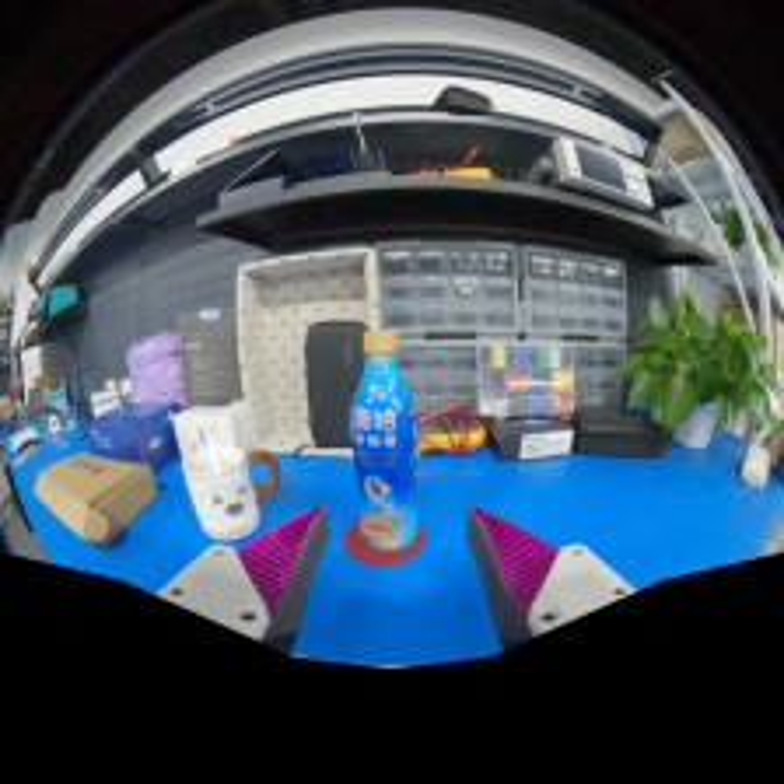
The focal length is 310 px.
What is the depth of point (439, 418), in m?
0.555
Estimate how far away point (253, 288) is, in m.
0.509
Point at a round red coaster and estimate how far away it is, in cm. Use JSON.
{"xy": [355, 544], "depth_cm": 29.9}
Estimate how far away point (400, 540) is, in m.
0.287
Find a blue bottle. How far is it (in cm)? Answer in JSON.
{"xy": [383, 421], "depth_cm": 24.6}
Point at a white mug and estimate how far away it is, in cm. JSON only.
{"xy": [225, 498], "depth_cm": 27.3}
